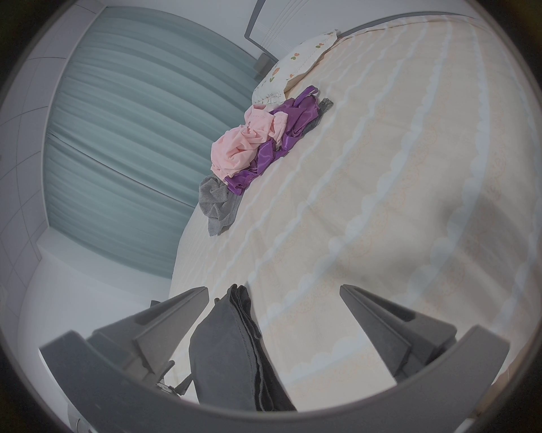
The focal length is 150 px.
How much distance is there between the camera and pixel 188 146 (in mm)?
1260

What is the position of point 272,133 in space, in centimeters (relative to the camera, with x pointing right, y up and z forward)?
(0.4, 18.6, 29.9)

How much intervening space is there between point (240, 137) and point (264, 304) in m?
0.330

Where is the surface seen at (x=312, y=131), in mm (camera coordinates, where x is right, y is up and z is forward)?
(81, 166, 255)

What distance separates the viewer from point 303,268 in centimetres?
16.1

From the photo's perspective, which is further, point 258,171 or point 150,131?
point 150,131

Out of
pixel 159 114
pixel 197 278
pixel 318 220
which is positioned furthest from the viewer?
pixel 159 114

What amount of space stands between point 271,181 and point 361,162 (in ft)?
0.608

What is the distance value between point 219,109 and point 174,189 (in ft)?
3.219

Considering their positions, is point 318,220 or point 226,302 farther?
point 226,302

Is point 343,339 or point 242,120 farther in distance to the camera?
point 242,120

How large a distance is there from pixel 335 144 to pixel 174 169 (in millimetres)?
1639

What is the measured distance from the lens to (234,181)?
0.378m

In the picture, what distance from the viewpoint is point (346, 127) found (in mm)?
185

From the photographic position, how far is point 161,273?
2.074m

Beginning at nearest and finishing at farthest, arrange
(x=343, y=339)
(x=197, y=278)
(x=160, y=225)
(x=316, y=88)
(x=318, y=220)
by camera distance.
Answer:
(x=343, y=339) < (x=318, y=220) < (x=316, y=88) < (x=197, y=278) < (x=160, y=225)

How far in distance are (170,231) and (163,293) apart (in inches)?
47.84

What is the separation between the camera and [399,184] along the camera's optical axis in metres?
0.108

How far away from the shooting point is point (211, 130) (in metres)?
1.251

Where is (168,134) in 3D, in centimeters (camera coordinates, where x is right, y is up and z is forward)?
(-99.0, 80.1, 112.3)

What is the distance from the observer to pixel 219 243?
1.317ft

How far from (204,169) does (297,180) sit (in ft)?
4.914

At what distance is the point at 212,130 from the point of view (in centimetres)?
125.4
